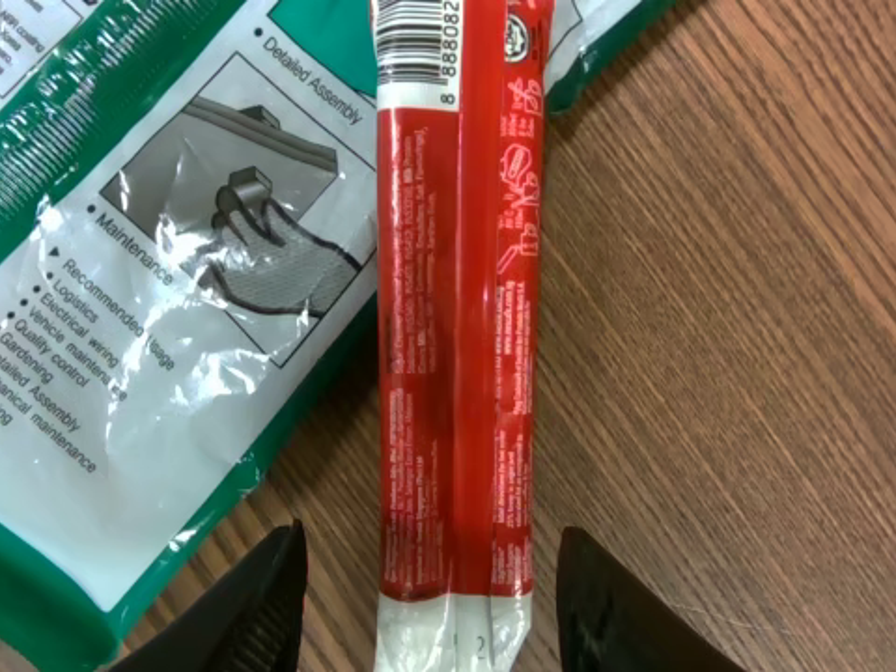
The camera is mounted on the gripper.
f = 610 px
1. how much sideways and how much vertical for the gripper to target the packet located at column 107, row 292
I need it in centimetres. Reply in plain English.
To line the gripper up with the packet located at column 107, row 292, it should move 6.1 cm to the left and 3.1 cm up.
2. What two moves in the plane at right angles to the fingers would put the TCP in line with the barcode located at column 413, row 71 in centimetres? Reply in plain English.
To aim the arm at the barcode located at column 413, row 71, jog it 0.3 cm to the left and 6.9 cm up.
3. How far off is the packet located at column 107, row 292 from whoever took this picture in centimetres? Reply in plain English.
In camera coordinates, the packet located at column 107, row 292 has a depth of 11.3 cm.
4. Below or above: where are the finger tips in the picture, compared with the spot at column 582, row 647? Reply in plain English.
In the picture, the finger tips are above the spot at column 582, row 647.
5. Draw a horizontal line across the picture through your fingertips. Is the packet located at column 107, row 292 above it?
Yes.
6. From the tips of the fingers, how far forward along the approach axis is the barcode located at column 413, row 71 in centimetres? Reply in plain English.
The remaining forward travel before the fingers are even with the barcode located at column 413, row 71 is 3.2 cm.
